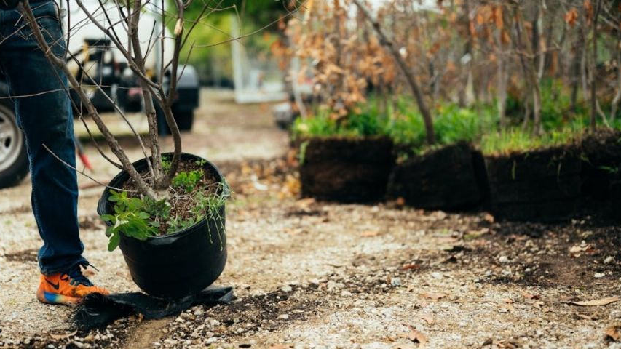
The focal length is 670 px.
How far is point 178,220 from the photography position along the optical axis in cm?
264

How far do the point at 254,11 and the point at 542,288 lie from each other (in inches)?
445

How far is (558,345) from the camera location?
228cm

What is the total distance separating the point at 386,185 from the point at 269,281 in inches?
78.9

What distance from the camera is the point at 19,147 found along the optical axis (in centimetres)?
558

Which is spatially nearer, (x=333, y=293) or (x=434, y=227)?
(x=333, y=293)

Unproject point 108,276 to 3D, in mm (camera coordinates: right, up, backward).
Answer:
(-1000, -507, -3294)

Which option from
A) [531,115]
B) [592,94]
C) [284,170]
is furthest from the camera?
[284,170]

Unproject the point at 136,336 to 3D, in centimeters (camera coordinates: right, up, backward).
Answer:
(-66, -61, -251)

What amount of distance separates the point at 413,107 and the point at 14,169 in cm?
350

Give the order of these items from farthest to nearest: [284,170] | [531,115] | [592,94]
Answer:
[284,170] > [531,115] > [592,94]

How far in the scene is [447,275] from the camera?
3116 millimetres

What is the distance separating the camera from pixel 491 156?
3.97 m

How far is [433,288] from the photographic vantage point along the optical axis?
295 cm

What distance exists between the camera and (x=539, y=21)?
4818 mm

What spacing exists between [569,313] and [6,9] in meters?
2.40

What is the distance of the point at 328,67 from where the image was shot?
17.3ft

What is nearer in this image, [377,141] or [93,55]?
[377,141]

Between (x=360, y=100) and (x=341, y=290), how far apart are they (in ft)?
8.31

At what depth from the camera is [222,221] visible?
273cm

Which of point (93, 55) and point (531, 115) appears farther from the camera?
point (93, 55)

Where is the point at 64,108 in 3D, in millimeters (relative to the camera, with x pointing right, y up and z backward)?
(-1001, 268, -2694)

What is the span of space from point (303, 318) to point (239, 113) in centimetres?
1228
